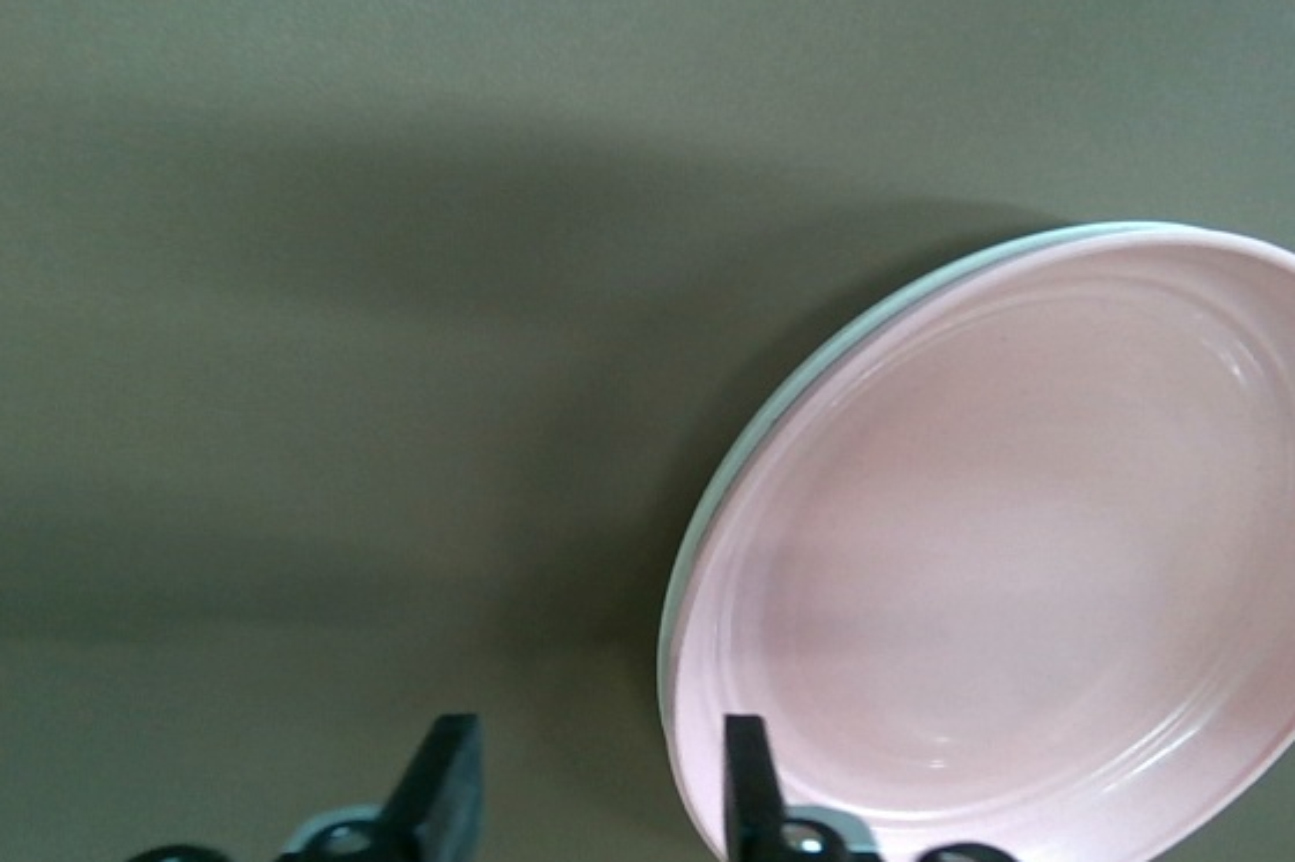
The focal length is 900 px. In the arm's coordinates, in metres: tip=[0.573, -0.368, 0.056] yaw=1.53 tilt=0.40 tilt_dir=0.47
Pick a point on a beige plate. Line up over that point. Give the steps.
Beige plate: at (1030, 555)
Where the gripper would land: (560, 582)
Error right in the image ≈ 0.122 m
Error up in the image ≈ -0.007 m (as if seen from straight overhead; perspective puts the point's pixel above the landing spot)
Image right, in the arm's axes = (cos(yaw), sin(yaw)) = (cos(1.53), sin(1.53)) = (0.041, 0.999)
Image up, in the arm's axes = (-sin(yaw), cos(yaw)) = (-0.999, 0.041)
Move = error right * image right + error up * image up = 0.122 * (0.041, 0.999) + (-0.007) * (-0.999, 0.041) = (0.012, 0.122) m
Target = tip + move = (0.573, -0.368) + (0.012, 0.122) = (0.585, -0.246) m
Length of the move = sqrt(0.012^2 + 0.122^2) = 0.123 m
Lined up already (within 0.02 m)? 0.123 >= 0.02, so no
